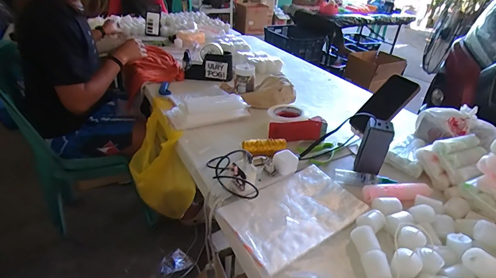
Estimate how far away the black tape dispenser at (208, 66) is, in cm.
114.0
